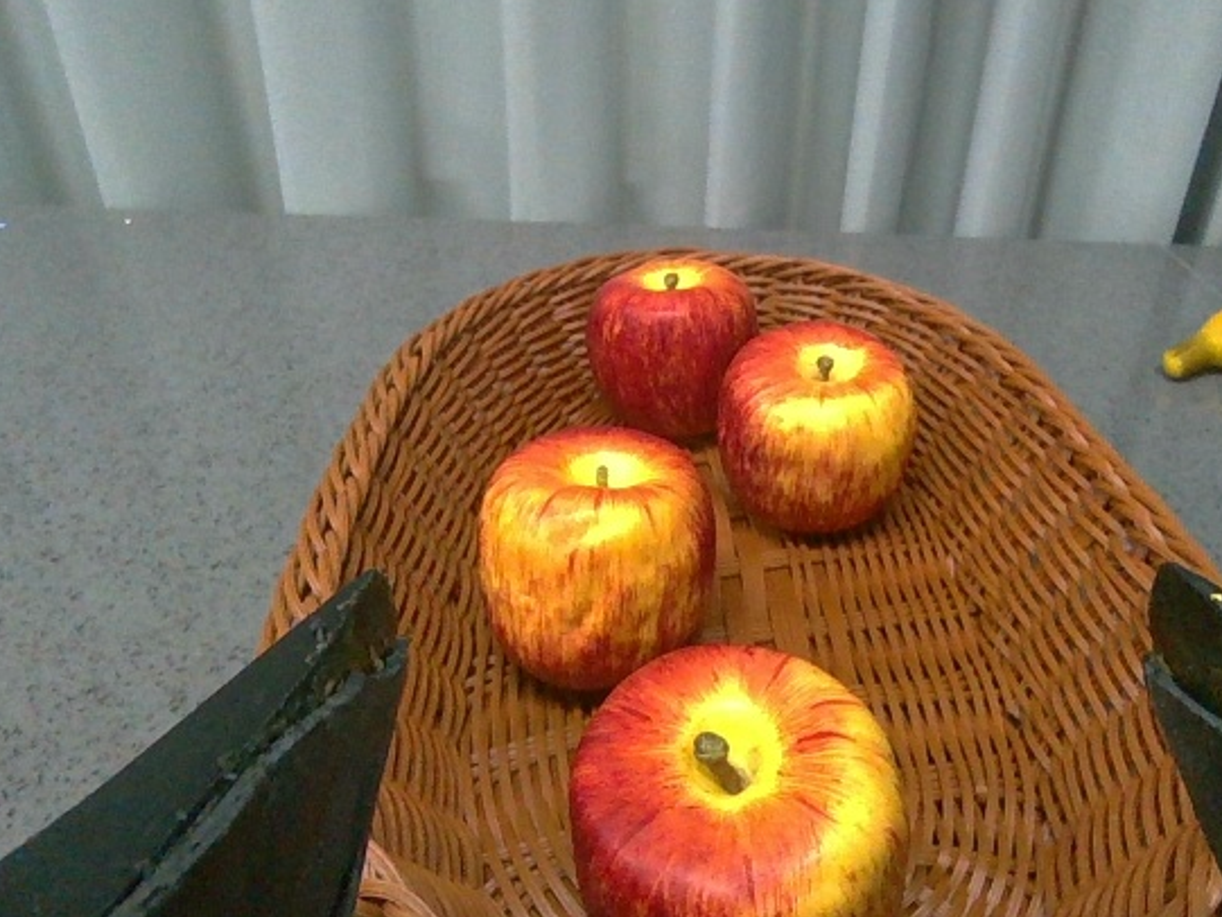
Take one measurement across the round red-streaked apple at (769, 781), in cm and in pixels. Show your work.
Physical size ≈ 6.4 cm
Edge pixels: (570, 781), (897, 781)
Size in pixels = 897 - 570 = 327 px
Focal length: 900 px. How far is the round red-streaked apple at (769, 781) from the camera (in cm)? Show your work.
Distance = focal length * physical size / size in pixels = 900 * 6.4 / 327 = 17.6 cm
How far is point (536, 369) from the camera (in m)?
0.389
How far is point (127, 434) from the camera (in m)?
0.400
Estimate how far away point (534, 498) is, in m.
0.241
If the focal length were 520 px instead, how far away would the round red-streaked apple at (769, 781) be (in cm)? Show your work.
Distance = focal length * physical size / size in pixels = 520 * 6.4 / 327 = 10.2 cm
